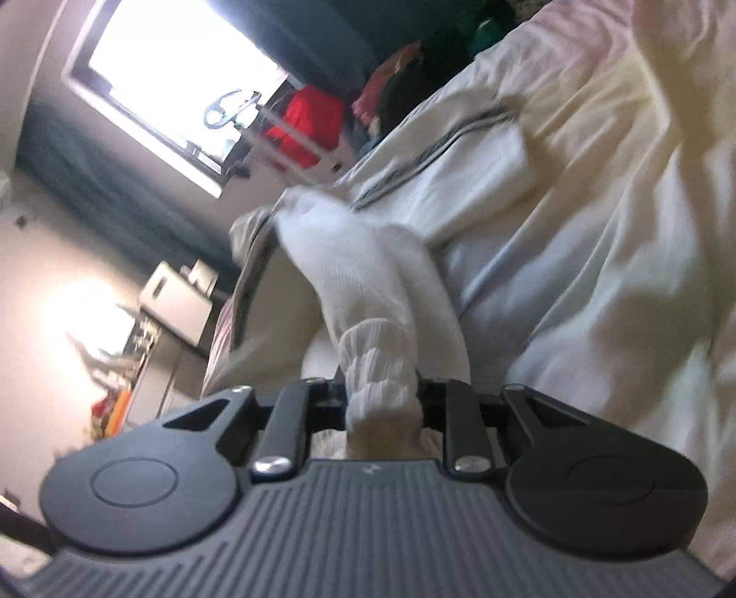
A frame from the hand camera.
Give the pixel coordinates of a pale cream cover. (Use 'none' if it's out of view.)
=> (598, 230)
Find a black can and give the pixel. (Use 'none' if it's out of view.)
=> none
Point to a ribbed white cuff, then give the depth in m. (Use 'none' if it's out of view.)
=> (377, 364), 0.099 m
